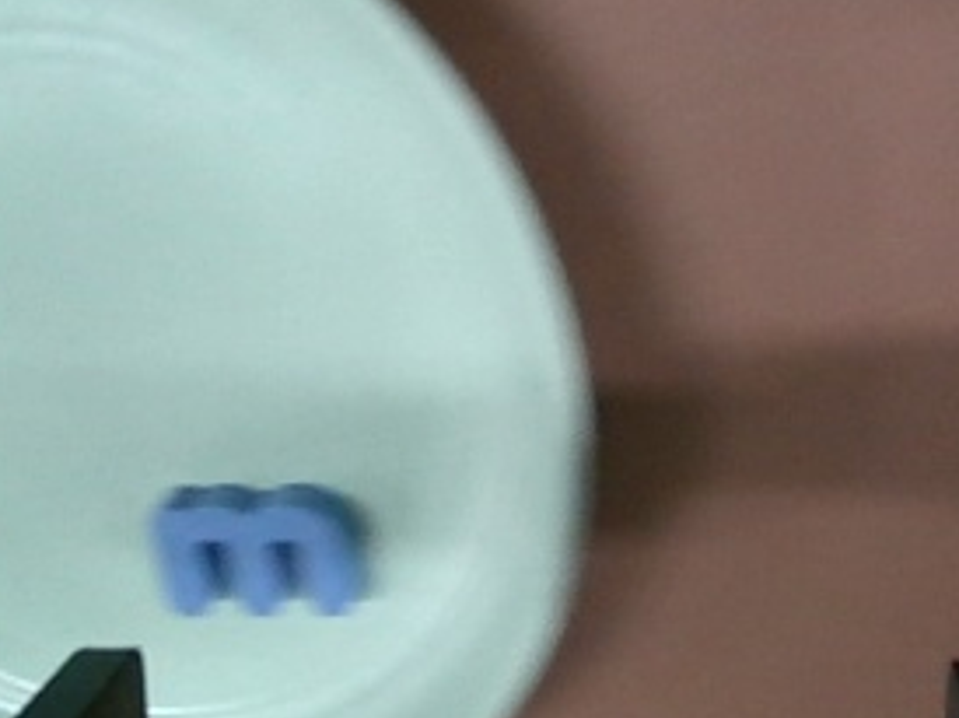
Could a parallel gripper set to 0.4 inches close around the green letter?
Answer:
not in view
